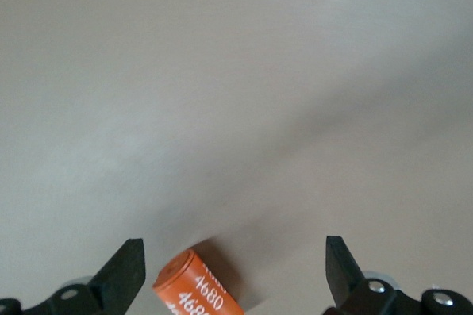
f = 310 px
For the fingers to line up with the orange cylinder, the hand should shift 5 centimetres to the left.
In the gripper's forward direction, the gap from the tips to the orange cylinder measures 9 centimetres.
